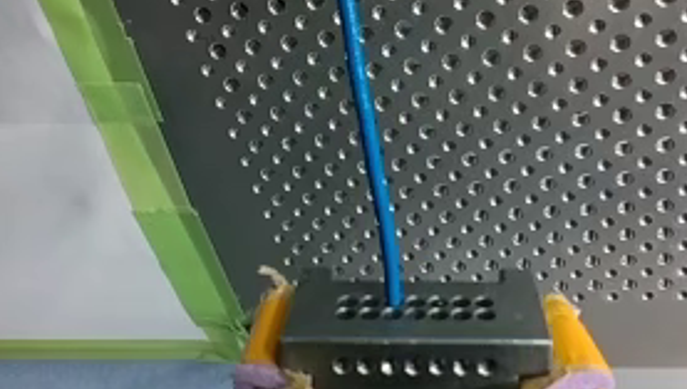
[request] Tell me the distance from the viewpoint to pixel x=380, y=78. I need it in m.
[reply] That's 0.382 meters.
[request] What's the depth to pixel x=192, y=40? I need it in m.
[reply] Looks like 0.396 meters.
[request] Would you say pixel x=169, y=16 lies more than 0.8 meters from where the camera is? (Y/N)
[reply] N.
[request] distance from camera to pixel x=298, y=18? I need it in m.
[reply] I'd estimate 0.374 meters.
